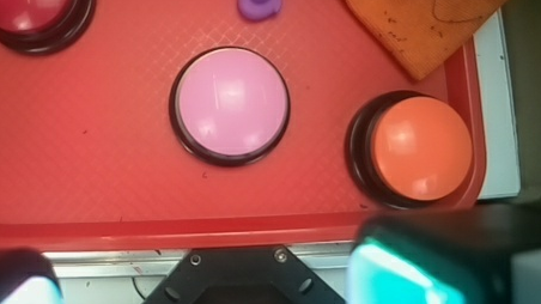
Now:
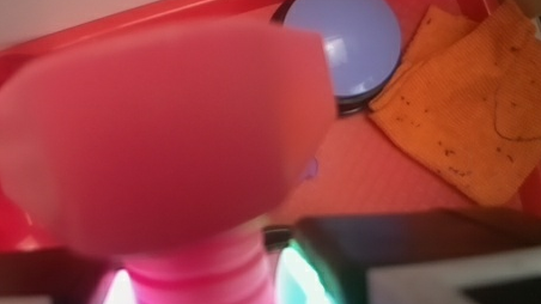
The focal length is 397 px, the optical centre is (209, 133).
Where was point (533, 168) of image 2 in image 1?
[459, 46]
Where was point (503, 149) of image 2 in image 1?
[436, 27]
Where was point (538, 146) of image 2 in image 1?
[465, 28]
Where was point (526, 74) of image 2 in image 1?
out of view
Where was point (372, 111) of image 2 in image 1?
out of view
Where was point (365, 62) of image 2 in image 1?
out of view
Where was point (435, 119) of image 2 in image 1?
out of view
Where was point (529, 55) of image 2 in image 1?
out of view
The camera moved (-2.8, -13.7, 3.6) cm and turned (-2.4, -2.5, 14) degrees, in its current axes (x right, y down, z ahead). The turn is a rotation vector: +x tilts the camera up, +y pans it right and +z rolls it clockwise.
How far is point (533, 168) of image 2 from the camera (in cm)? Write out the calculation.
In image 1: (459, 46)
Lens distortion: too large to triangulate
Estimated depth ≈ 22.6 cm
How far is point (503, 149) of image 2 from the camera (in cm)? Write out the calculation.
In image 1: (436, 27)
Lens distortion: too large to triangulate
Estimated depth ≈ 23.2 cm
